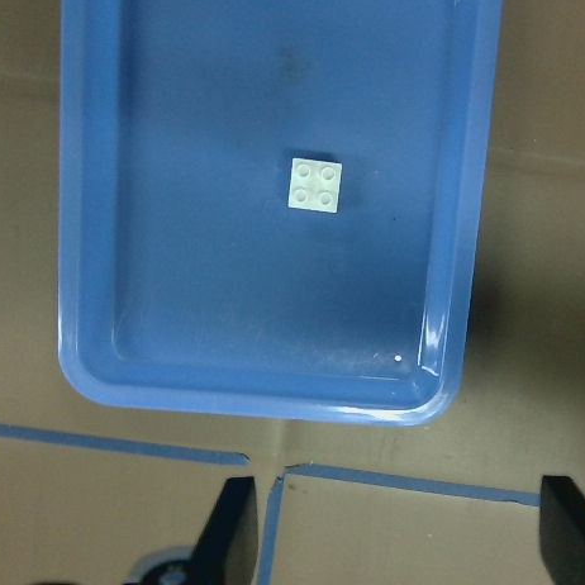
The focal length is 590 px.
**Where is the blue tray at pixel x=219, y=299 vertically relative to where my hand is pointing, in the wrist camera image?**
Up by 0.7 inches.

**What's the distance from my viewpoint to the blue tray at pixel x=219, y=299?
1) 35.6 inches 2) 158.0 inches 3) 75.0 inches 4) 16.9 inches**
4

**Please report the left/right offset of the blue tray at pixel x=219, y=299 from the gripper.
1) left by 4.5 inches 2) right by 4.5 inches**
1

